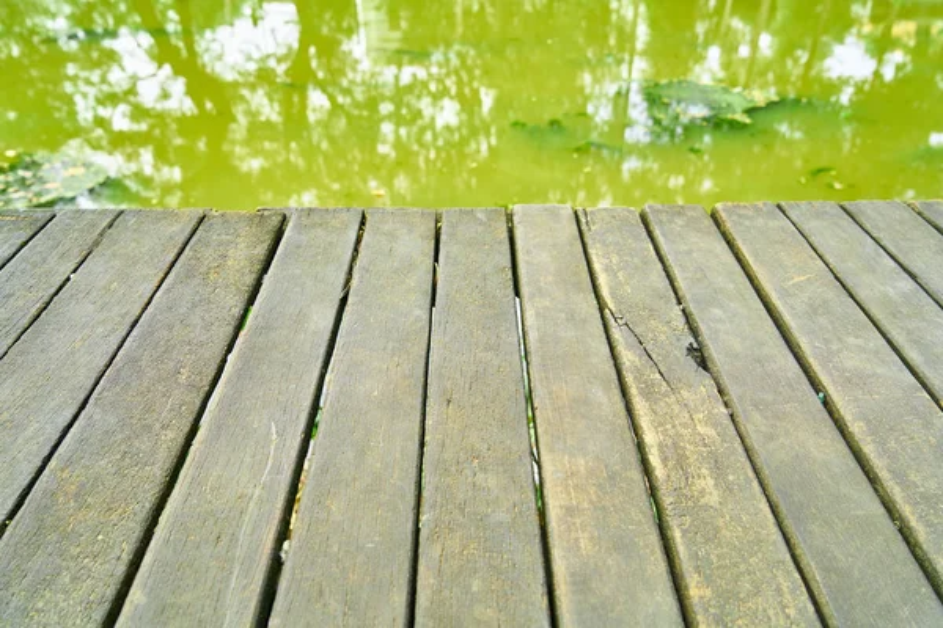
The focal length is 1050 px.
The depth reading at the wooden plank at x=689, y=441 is 1.39 m.
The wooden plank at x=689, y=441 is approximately 0.12 m in width.
